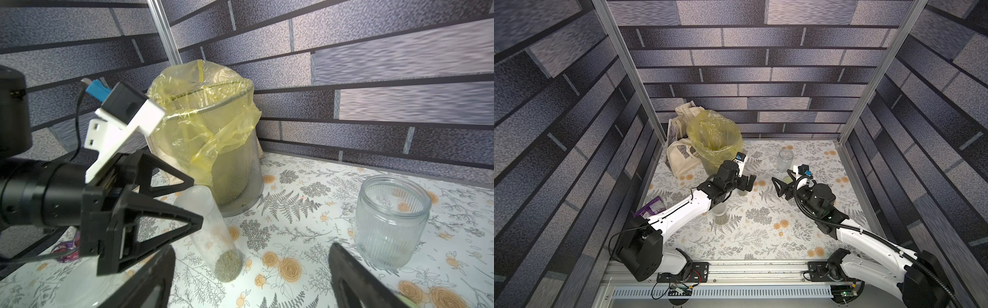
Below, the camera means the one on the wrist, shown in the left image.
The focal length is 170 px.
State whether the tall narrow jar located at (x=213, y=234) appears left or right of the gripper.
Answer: left
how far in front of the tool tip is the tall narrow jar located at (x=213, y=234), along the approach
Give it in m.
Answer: 0.116
